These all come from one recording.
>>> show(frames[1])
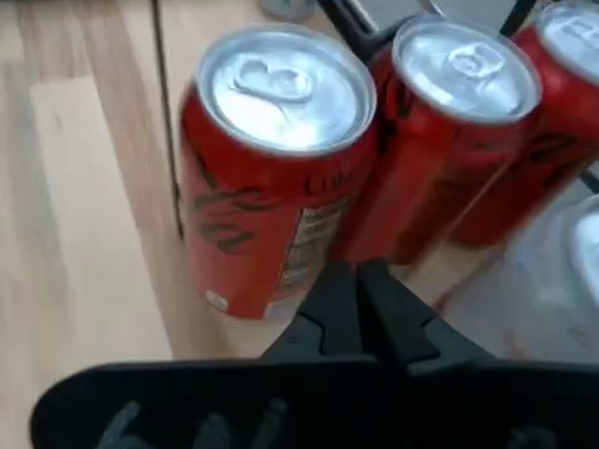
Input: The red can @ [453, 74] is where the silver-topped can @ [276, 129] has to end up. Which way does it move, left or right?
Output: right
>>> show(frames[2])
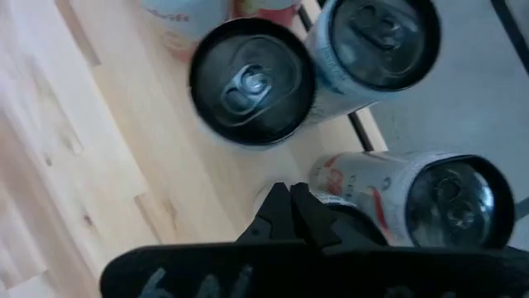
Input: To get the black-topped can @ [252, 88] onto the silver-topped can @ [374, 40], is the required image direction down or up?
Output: up
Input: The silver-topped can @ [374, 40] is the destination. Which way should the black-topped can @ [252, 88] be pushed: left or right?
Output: right
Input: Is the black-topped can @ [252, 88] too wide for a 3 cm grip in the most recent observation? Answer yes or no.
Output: Yes
